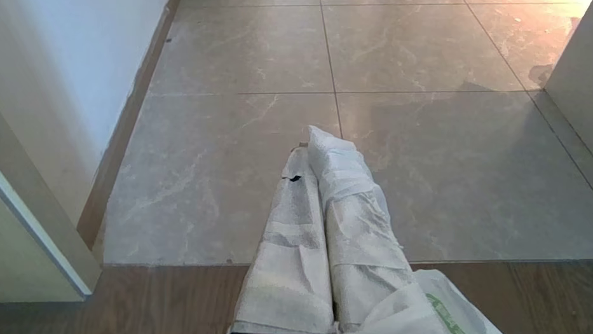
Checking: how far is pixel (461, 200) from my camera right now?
102.3 cm
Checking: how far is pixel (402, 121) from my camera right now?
122.7 cm
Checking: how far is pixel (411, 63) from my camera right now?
144.6 cm
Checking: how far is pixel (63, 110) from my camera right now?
82.2 cm
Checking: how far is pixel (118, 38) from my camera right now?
112.3 cm
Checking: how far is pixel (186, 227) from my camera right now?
94.9 cm
